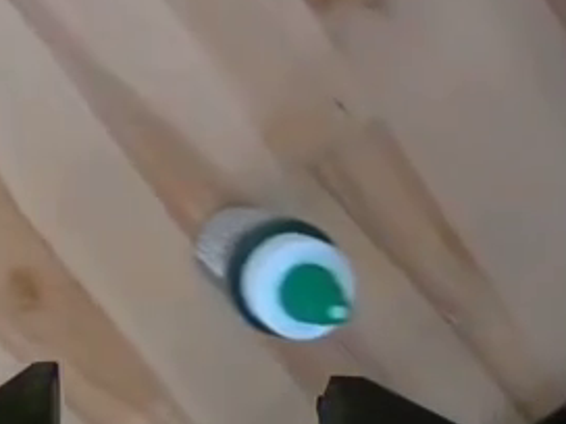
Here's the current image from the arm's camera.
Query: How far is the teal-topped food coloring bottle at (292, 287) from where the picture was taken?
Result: Depth: 0.179 m.
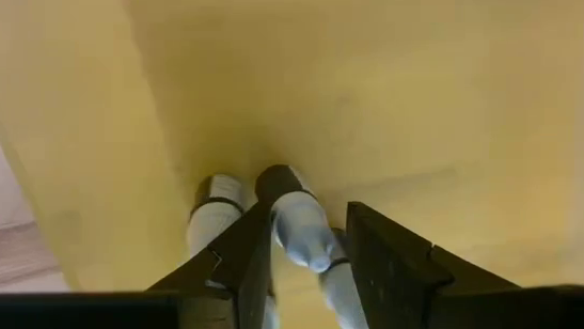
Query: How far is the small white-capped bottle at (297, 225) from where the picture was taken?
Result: Depth: 0.104 m.
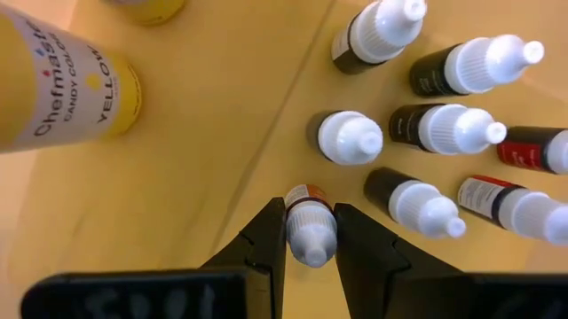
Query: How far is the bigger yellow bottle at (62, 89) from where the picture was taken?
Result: Depth: 0.065 m.
